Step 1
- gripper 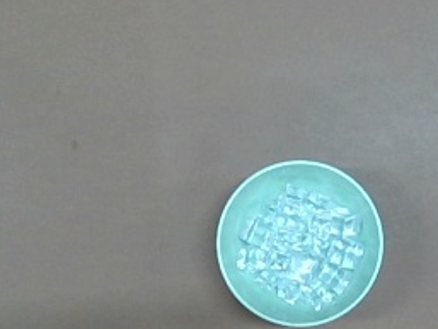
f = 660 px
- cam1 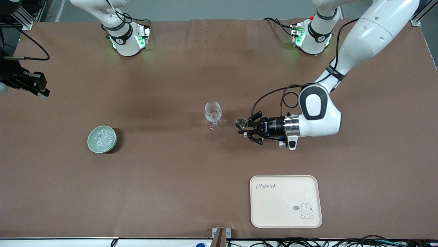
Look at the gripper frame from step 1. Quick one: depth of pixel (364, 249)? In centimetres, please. 54.2
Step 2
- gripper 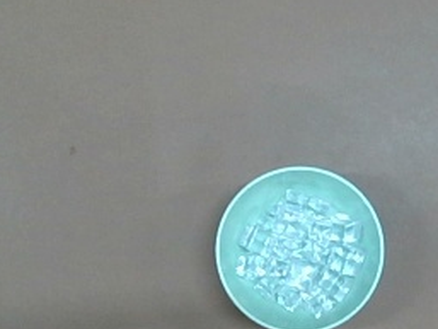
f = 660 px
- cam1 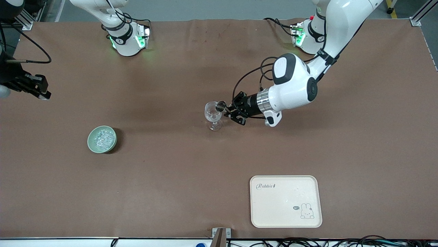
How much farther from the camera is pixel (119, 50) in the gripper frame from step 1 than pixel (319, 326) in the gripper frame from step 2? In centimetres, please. 8.5
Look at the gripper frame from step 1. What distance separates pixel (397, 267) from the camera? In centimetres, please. 56.5
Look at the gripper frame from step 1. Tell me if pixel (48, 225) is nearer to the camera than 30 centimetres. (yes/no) No
